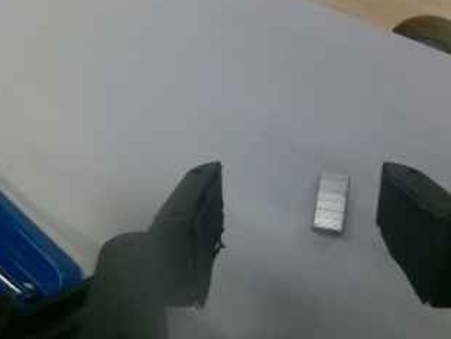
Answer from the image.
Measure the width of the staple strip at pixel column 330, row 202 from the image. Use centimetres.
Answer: 1.2 centimetres.
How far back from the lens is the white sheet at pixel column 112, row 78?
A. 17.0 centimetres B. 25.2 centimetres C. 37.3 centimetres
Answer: A
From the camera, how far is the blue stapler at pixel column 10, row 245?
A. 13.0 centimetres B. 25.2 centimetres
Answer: A
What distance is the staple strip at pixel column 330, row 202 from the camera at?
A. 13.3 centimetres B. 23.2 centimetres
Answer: A
